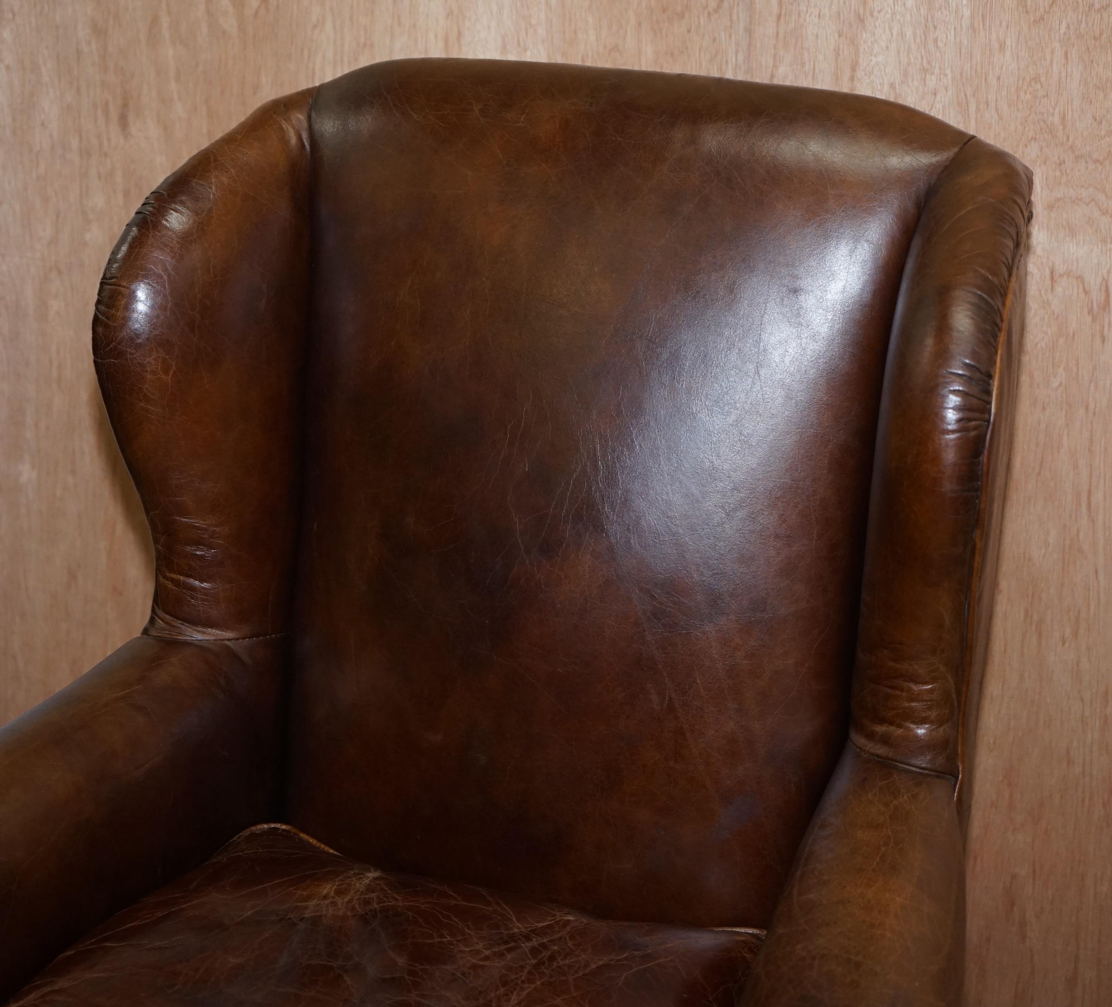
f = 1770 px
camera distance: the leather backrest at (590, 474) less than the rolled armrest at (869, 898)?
No.
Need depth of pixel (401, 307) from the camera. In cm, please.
137.1
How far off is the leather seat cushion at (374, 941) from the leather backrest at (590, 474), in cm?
37.0
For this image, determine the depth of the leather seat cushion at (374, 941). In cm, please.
121.5
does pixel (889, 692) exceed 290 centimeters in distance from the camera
No.
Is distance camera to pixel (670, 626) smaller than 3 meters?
Yes.
